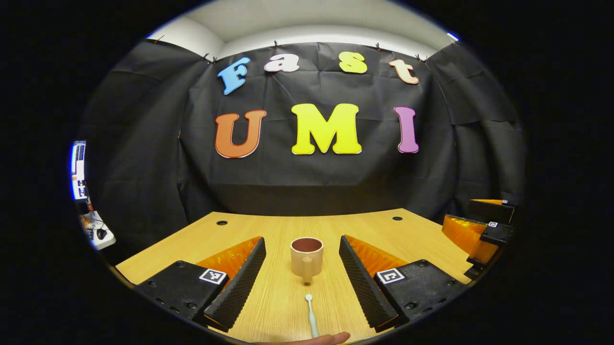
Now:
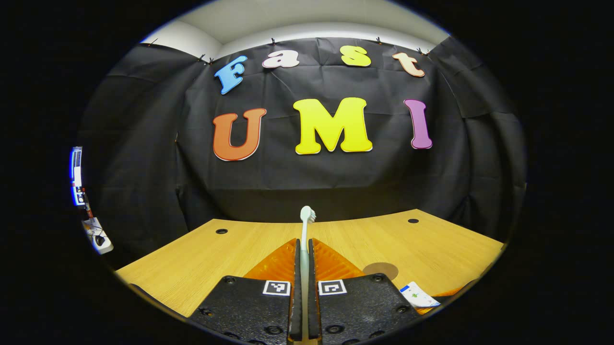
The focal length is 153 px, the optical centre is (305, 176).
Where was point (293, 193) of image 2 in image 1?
[288, 189]
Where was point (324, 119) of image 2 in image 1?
[319, 123]
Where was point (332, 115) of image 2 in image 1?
[326, 119]
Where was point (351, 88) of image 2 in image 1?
[346, 95]
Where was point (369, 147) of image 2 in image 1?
[358, 150]
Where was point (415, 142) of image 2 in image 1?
[401, 146]
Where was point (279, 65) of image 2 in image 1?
[280, 69]
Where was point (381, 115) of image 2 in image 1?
[372, 120]
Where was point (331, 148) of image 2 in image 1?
[324, 150]
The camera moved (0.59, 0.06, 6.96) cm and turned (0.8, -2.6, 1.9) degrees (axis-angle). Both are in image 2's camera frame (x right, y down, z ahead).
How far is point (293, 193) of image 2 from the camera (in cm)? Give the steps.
In image 1: (288, 189)
Lens distortion: small
Corrected for the turn = (288, 189) rotated by (-0.8, 2.6, -1.9) degrees = (295, 192)
Disparity in x = 295 - 293 = 2 px, too small to triangulate
Estimated depth ~ 62.5 cm
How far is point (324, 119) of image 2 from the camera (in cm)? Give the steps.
In image 1: (319, 123)
Lens distortion: too large to triangulate
Estimated depth ~ 62.4 cm
